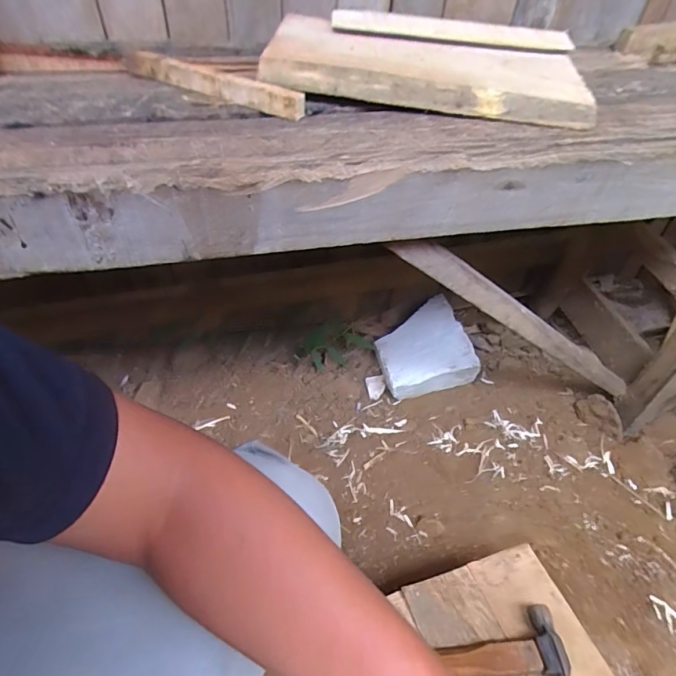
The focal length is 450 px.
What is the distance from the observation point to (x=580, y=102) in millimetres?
447

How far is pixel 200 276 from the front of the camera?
81.4 cm

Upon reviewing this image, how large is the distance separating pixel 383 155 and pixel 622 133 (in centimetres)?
25.5

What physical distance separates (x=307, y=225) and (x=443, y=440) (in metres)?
0.61

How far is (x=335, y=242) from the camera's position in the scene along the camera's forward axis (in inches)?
17.22

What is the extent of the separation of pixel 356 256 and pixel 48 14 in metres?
0.58

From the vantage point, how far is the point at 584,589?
2.142ft

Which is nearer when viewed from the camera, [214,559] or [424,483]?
[214,559]

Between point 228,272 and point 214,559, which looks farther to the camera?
point 228,272

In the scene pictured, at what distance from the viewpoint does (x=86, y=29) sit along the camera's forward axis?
622mm

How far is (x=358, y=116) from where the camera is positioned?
0.45 meters

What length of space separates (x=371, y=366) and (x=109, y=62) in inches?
28.73

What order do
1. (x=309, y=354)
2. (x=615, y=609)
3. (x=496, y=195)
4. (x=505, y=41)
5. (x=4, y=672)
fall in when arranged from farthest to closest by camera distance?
(x=309, y=354) → (x=615, y=609) → (x=505, y=41) → (x=496, y=195) → (x=4, y=672)

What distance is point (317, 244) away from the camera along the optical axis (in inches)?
17.07

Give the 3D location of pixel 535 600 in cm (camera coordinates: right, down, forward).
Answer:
(24.2, 32.0, 55.0)

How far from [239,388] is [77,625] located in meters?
0.72

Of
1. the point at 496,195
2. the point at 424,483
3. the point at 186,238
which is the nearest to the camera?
the point at 186,238

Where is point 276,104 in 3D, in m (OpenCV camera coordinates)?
(-0.058, -0.221, 0.426)

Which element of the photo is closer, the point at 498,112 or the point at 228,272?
the point at 498,112

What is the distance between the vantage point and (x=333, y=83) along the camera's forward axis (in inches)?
17.19

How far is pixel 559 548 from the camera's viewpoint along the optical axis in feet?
2.34

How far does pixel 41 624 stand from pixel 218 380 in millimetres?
737

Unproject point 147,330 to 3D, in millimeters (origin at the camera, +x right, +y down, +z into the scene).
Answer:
(-409, -16, 969)
